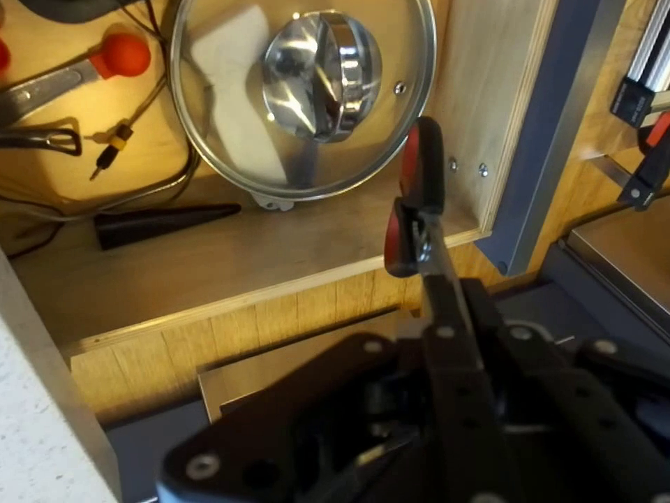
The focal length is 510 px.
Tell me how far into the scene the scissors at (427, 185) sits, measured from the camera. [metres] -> Roughly 0.185 m.
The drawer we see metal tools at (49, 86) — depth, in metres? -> Approximately 0.289 m.
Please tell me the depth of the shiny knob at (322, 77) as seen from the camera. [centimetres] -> 29.2 cm, roughly.
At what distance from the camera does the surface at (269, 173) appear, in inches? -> Close to 14.3 in.
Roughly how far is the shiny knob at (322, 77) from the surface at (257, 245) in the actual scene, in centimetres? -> Looks like 12.7 cm.
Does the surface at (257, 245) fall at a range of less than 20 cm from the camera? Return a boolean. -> false
